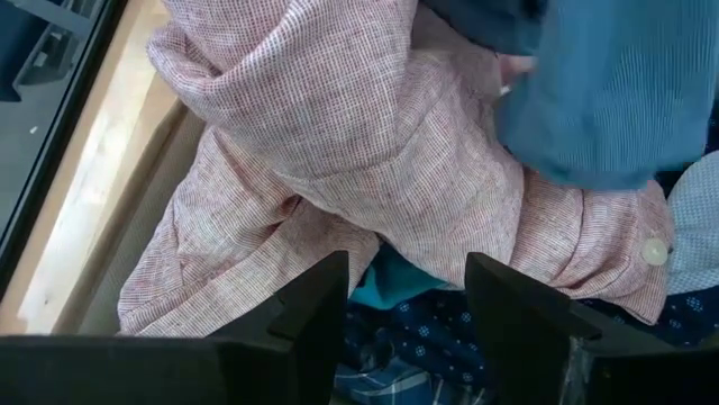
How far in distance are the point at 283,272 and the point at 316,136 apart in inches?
2.70

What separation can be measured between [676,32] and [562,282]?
105 mm

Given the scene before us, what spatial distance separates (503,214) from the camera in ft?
0.474

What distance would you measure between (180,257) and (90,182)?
1.339ft

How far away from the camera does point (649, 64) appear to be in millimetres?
105

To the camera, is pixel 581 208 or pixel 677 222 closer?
pixel 581 208

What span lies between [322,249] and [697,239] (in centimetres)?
18.6

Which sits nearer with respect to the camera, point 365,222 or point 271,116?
point 271,116

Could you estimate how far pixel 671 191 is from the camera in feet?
0.648

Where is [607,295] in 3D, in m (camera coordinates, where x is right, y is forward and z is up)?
(0.112, 0.166, -0.041)

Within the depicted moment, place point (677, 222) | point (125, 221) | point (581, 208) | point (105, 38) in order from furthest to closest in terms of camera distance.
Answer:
point (105, 38) → point (125, 221) → point (677, 222) → point (581, 208)

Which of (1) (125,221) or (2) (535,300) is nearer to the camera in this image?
(2) (535,300)

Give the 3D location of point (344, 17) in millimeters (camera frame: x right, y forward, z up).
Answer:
(-5, 92, 48)

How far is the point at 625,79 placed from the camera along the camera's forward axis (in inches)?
4.23

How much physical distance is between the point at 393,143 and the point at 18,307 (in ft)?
1.737

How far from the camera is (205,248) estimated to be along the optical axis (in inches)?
5.70

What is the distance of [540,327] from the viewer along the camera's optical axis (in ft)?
0.210

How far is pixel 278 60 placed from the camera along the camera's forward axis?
0.090 metres

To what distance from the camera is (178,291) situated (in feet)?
0.480

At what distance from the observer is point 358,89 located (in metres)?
0.099

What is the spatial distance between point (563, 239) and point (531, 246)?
13mm

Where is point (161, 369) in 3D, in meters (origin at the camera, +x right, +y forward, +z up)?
(-0.019, 0.035, -0.016)

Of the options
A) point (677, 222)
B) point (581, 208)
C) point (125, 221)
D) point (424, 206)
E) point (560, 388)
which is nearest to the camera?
point (560, 388)
